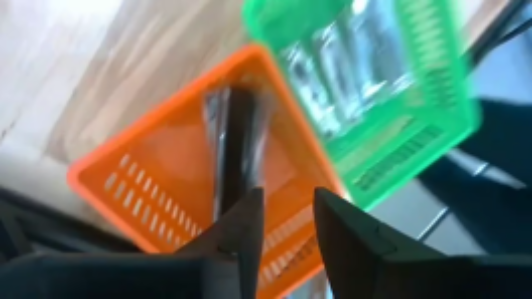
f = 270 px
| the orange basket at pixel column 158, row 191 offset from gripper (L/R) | left by 0.088 m |
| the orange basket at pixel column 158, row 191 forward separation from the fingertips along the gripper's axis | 0.072 m |
